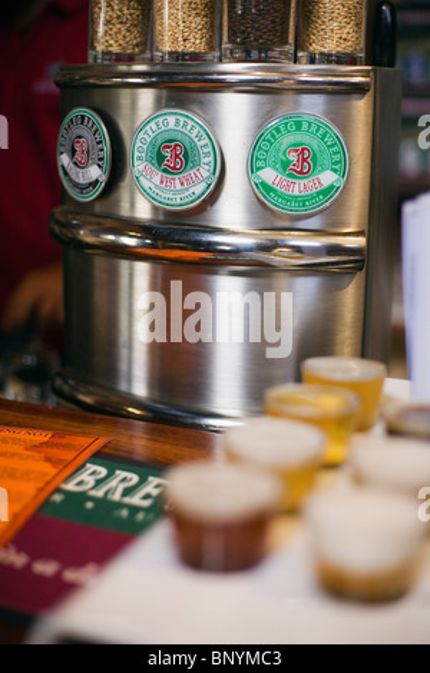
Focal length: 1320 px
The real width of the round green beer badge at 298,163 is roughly eight centimetres.
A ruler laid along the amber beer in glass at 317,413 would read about six centimetres.
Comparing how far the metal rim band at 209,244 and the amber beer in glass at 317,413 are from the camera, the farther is the metal rim band.
